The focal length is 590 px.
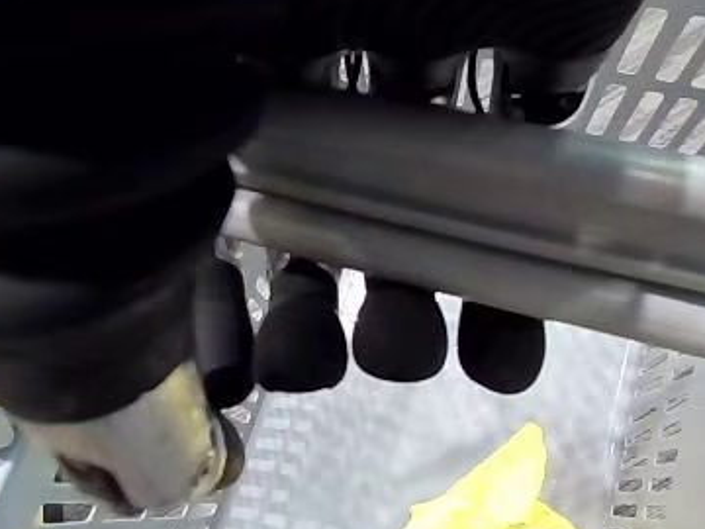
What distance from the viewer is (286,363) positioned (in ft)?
0.36

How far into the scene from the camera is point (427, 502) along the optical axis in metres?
0.31

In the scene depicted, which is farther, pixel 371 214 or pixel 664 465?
pixel 664 465

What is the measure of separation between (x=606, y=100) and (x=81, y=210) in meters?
0.30

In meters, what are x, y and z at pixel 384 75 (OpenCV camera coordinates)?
(0.004, -0.027, 0.090)

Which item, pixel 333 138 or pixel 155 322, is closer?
pixel 155 322

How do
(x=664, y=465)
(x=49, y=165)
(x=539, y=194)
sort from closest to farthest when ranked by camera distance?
1. (x=49, y=165)
2. (x=539, y=194)
3. (x=664, y=465)

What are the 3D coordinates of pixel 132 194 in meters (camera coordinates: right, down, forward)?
(-0.020, -0.006, 0.052)

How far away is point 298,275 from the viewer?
4.66 inches

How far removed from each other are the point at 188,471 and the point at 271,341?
0.03 m

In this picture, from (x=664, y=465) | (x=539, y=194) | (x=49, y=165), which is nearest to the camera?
(x=49, y=165)

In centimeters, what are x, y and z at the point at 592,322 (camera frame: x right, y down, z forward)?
(3.8, 0.9, 9.7)

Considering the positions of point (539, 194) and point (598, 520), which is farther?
point (598, 520)

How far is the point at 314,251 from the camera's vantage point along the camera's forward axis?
0.10 m

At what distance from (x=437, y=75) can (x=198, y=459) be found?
2.61 inches

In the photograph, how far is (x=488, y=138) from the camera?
0.288 feet

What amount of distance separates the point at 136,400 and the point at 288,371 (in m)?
0.04

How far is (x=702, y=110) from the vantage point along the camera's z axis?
0.921 feet

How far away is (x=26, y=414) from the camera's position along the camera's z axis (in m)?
0.07

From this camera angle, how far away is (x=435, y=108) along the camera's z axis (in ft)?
0.30

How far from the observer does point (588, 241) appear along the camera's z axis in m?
0.09

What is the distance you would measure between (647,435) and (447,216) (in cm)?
27.5

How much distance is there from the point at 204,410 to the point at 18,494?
0.494 ft
